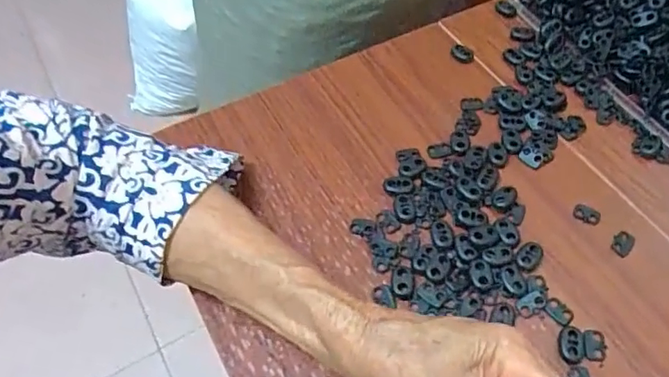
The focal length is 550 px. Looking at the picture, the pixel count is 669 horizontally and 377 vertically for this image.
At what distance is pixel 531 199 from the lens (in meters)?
0.384

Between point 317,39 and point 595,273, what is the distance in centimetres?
51.0

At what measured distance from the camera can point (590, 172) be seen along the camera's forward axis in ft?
1.295

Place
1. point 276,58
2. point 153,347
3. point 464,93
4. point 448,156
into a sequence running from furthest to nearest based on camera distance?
point 153,347 → point 276,58 → point 464,93 → point 448,156

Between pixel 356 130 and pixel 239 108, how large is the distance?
97 millimetres

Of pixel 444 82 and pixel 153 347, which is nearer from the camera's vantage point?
pixel 444 82

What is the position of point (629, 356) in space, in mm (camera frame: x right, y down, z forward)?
(179, 102, 312)

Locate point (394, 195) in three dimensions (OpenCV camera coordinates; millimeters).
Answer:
(45, 5, 393)

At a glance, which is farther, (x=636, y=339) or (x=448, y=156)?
(x=448, y=156)

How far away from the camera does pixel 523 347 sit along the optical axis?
0.821 ft

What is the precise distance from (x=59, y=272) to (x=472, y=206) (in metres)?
0.842

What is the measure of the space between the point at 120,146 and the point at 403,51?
26.1 centimetres

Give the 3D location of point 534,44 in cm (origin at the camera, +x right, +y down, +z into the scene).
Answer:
(18.7, -13.4, 48.8)

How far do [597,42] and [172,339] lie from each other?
2.563ft

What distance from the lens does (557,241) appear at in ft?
1.190

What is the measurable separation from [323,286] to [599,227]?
0.208 metres

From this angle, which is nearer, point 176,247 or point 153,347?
point 176,247

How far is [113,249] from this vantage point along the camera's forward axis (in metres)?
0.342

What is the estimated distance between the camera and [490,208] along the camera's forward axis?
378mm

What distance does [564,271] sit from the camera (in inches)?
13.72

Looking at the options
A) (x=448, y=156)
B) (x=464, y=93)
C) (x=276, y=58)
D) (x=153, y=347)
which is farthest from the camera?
(x=153, y=347)

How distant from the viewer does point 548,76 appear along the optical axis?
1.529ft

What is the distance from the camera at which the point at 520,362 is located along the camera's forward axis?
24.9 centimetres
